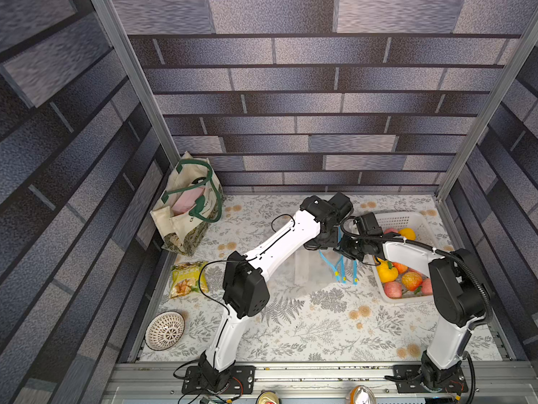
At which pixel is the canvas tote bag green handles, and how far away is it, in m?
(192, 202), 0.921 m
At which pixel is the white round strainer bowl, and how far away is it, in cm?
(165, 329), 83.1 cm
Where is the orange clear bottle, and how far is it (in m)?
(361, 403), 0.625 m
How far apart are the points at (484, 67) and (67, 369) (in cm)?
144.9
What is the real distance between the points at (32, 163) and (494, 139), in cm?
130.3
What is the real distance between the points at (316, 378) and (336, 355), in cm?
8.9
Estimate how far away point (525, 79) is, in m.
0.80
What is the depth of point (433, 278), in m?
0.53
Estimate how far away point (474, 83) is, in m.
0.89
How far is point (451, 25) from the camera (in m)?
0.77
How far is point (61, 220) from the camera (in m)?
0.59
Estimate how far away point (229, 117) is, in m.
0.98
